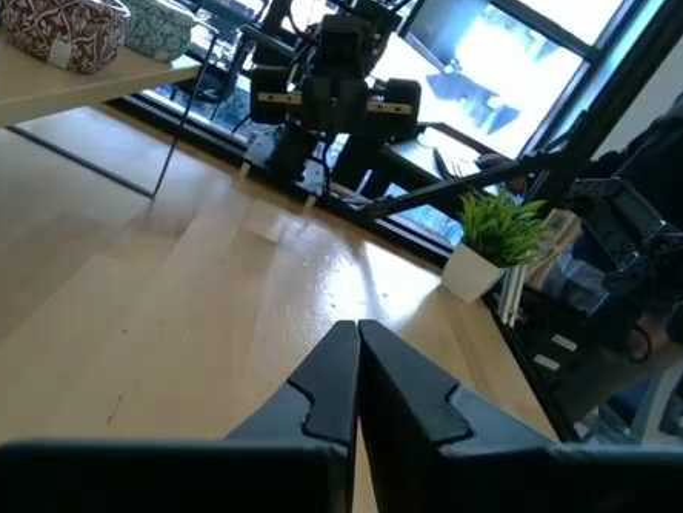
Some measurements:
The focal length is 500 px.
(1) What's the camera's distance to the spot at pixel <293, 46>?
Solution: around 121.0 cm
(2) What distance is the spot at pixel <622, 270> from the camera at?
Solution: around 86.7 cm
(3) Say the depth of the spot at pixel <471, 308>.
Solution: around 71.4 cm
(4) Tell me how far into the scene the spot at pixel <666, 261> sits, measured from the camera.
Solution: around 80.8 cm
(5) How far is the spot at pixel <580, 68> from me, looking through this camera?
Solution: around 339.4 cm
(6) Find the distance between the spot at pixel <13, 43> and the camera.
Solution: around 24.8 cm
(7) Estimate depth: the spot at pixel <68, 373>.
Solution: around 28.0 cm
